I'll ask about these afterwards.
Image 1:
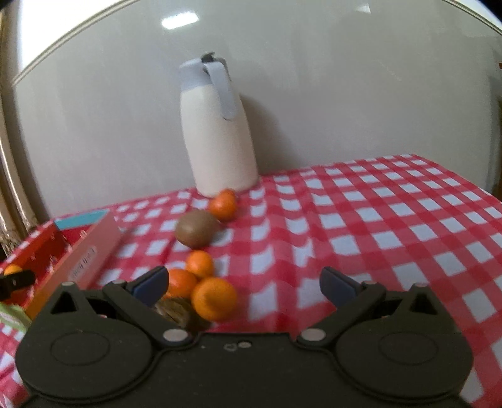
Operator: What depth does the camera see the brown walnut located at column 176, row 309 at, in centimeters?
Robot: 17.4 cm
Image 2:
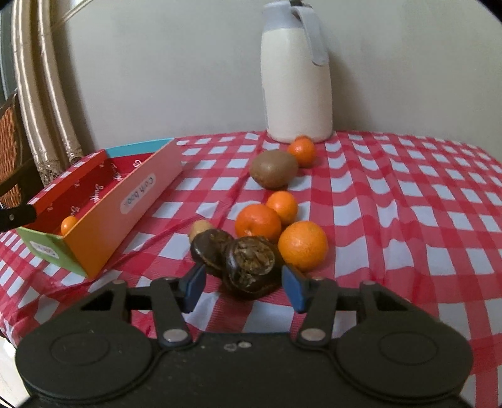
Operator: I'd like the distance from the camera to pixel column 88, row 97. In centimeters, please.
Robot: 58.3 cm
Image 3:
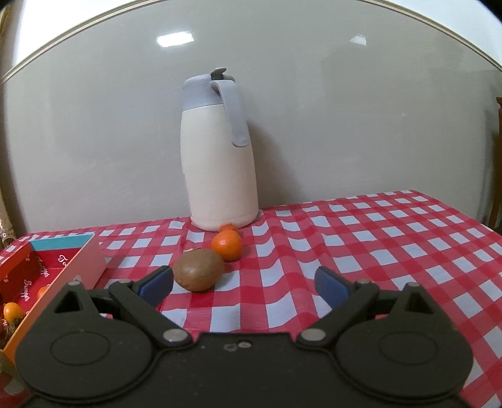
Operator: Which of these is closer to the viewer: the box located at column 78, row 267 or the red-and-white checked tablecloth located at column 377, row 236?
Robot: The box
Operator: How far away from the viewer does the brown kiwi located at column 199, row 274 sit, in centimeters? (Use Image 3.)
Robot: 24.2 cm
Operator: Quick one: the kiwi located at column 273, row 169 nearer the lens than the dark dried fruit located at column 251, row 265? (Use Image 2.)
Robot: No
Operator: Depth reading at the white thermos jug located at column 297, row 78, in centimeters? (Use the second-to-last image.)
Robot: 32.9 cm
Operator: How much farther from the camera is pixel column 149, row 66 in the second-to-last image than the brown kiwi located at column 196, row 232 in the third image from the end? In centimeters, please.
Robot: 20.5 cm
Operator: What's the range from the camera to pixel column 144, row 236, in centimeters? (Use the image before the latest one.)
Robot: 24.5 cm
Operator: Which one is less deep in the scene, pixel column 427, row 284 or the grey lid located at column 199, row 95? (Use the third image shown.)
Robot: Pixel column 427, row 284
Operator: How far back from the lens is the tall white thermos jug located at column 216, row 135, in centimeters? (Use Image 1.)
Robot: 39.0 cm
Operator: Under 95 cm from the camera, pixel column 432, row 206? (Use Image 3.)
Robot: Yes
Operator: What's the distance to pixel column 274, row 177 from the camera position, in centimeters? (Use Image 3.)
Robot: 51.5 cm
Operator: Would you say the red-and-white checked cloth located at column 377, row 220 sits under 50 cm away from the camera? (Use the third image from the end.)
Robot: Yes
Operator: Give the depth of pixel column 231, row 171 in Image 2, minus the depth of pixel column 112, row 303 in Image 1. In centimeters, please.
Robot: 27.4 cm
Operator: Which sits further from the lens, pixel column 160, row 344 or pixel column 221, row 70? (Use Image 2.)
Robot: Pixel column 221, row 70
